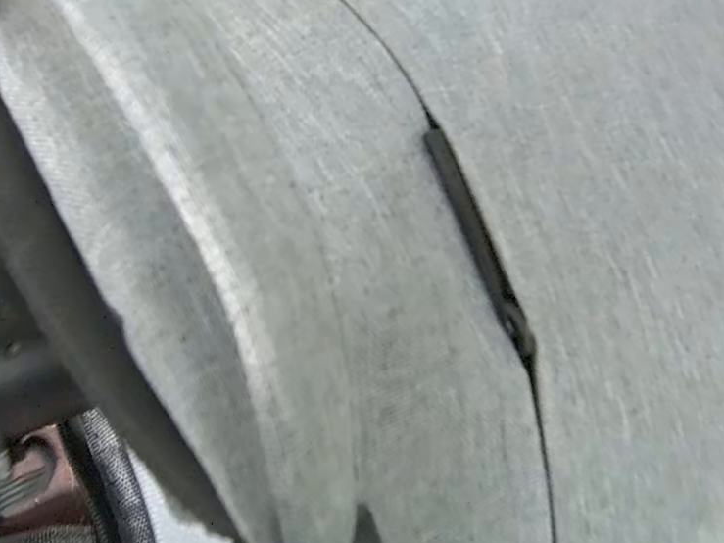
The distance between the camera and the laptop bag @ (600, 195) comes out to 0.15 m.
The distance between the camera and the spot at (700, 203) comes out to 0.17 m.
The distance between the camera and the spot at (529, 109) comes out to 0.15 m.
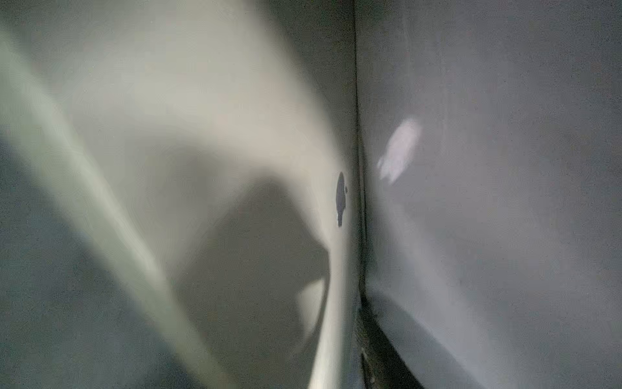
The distance between the camera and the spot at (236, 350) comes out to 0.07 m.
The distance between the camera and the spot at (327, 295) comes out to 0.12 m.
The distance between the camera and the spot at (356, 376) comes out to 0.14 m.
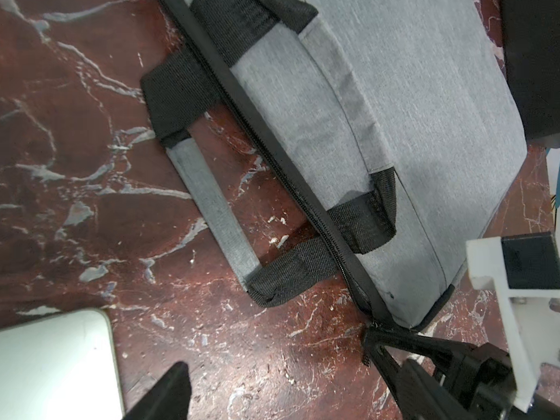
The distance between the camera and the laptop @ (1, 386) comes out to 0.13 m.
The distance between the camera and the spot at (87, 123) comes out to 0.16 m.
The distance between the camera and the spot at (505, 388) comes out to 0.14 m.
